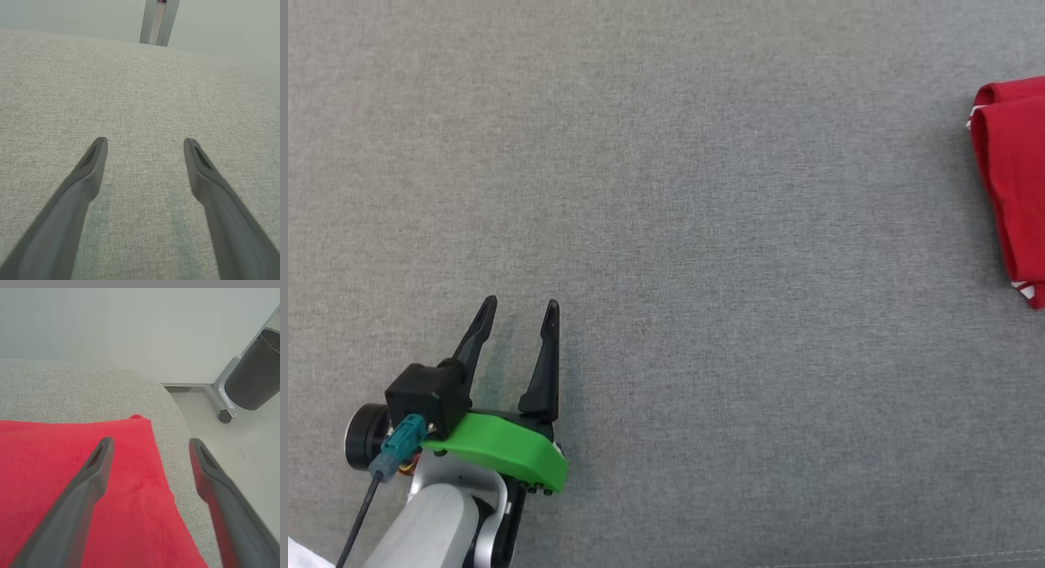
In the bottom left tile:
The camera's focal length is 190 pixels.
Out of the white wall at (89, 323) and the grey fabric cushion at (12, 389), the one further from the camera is the white wall.
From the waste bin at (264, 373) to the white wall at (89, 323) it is 73.9 centimetres.
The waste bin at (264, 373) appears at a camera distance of 80.7 centimetres.
